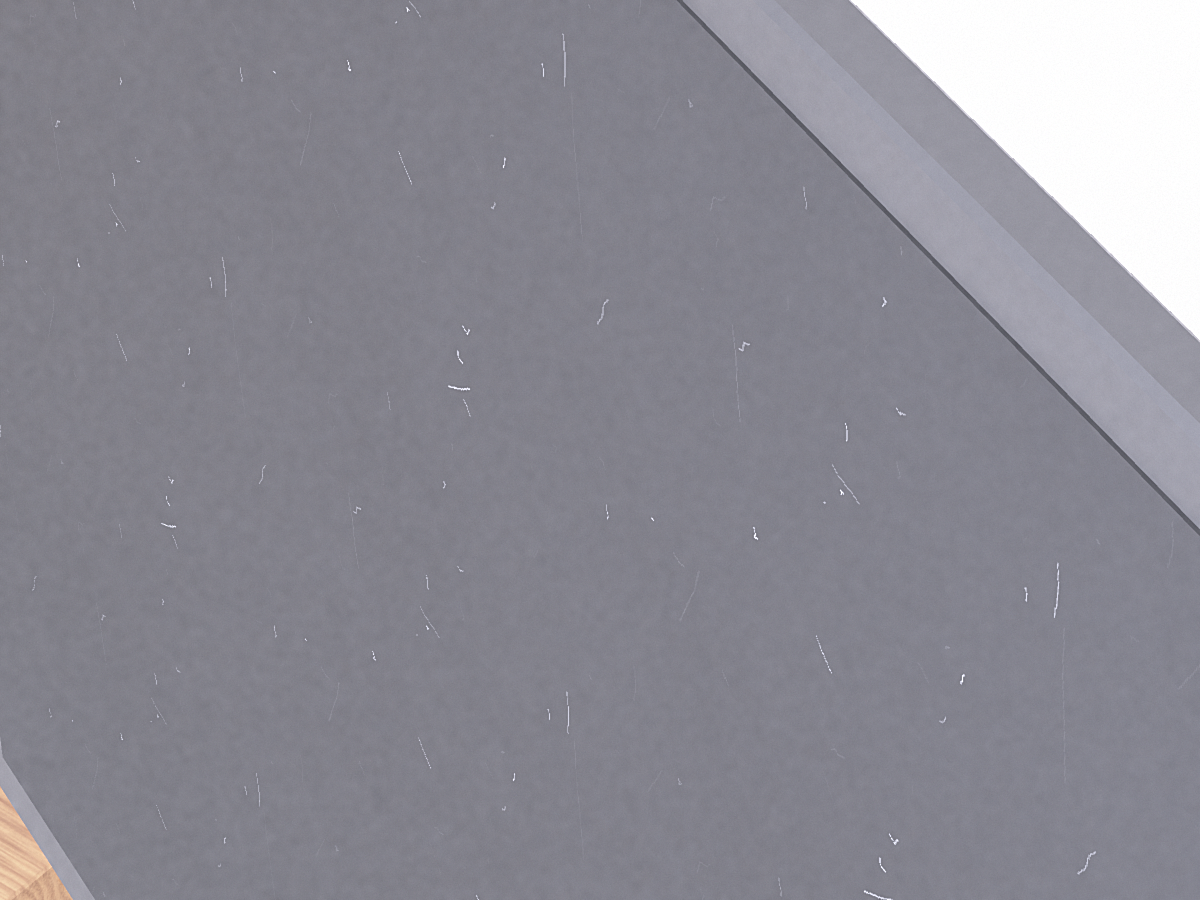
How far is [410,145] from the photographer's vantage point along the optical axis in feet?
1.71

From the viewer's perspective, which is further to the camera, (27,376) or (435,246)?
(27,376)

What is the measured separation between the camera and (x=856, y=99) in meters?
0.42

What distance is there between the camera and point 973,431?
420 millimetres

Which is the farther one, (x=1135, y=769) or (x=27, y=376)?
(x=27, y=376)

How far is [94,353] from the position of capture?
0.66m

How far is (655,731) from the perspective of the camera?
513 mm

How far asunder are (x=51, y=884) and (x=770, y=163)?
17.45 inches

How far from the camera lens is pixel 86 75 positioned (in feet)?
2.04

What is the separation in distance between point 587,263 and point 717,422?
0.03 metres

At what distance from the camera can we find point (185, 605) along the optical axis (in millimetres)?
659

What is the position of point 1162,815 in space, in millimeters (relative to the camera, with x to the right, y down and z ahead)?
(49, 32, 410)

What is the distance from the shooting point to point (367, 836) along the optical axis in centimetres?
61.8

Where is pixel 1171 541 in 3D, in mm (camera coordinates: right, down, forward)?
(48, 8, 393)

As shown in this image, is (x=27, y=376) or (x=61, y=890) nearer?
(x=27, y=376)

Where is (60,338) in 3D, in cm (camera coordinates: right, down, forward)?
(-7.7, -1.6, 67.2)

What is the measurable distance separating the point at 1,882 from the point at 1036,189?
0.47 metres

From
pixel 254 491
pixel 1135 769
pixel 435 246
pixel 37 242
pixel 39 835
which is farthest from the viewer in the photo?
pixel 39 835

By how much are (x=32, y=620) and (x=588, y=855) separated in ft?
0.70

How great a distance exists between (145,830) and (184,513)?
8.8 centimetres

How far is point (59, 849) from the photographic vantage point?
77.1 cm

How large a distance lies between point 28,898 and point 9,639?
0.357ft

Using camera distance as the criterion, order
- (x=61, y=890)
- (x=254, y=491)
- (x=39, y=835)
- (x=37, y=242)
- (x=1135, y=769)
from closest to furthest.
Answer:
1. (x=1135, y=769)
2. (x=254, y=491)
3. (x=37, y=242)
4. (x=39, y=835)
5. (x=61, y=890)
